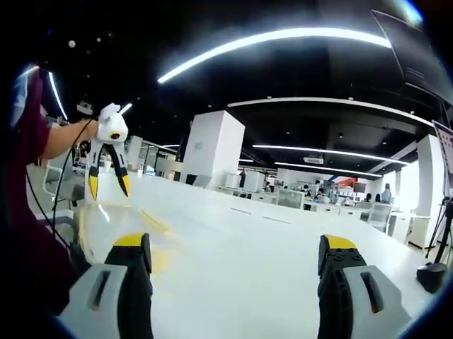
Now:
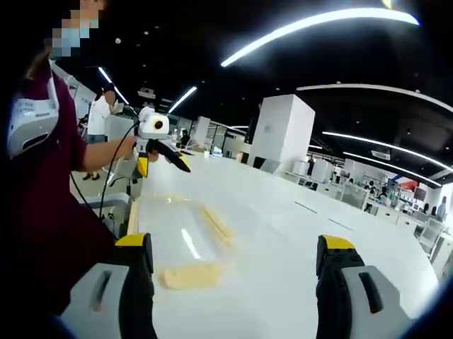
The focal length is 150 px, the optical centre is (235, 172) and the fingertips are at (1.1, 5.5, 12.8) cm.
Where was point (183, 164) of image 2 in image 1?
[123, 183]
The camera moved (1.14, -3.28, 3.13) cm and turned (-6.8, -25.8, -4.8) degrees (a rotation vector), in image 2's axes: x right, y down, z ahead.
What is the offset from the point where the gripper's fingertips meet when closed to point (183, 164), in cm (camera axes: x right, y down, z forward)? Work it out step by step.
Match in image 1: (123, 183)
Lens distortion: too large to triangulate
Estimated depth ≈ 33.7 cm
Right of the camera ≈ -12.0 cm
Down from the camera ≈ -1.9 cm
Offset = (right, down, depth) − fingertips = (-12.0, -1.9, 33.7) − (1.1, 5.5, 12.8) = (-13.1, -7.4, 20.9) cm
Would closing now pinch that exact spot? no
